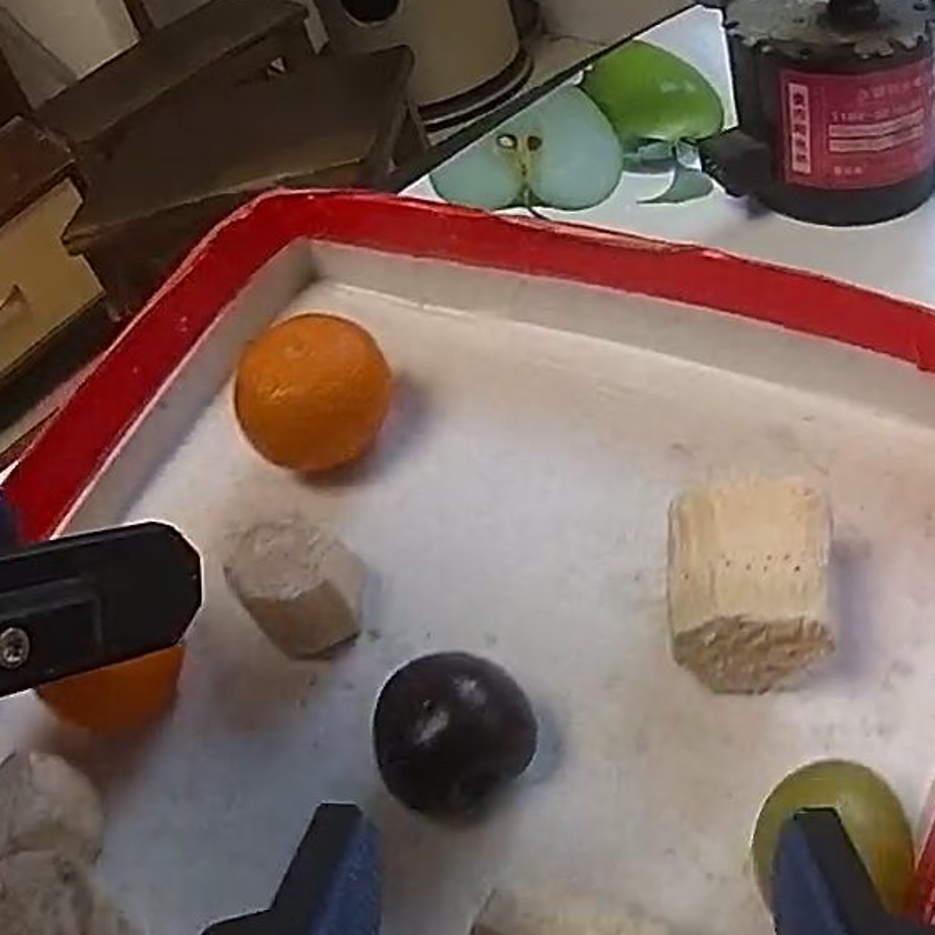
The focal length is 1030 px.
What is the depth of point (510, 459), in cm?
22.1
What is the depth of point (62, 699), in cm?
18.5
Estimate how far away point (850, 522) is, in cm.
19.8
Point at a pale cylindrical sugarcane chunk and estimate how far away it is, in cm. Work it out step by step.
Position in the image: (752, 544)
Endpoints: (747, 481), (753, 693)
Apparent size = sqrt((753 - 747)**2 + (693 - 481)**2) = 212 px
True size ~ 3.7 cm
Depth = focal length * true size / apparent size = 1030 * 3.7 / 212 = 18.0 cm
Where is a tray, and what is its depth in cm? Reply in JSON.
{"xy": [585, 379], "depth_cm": 23.1}
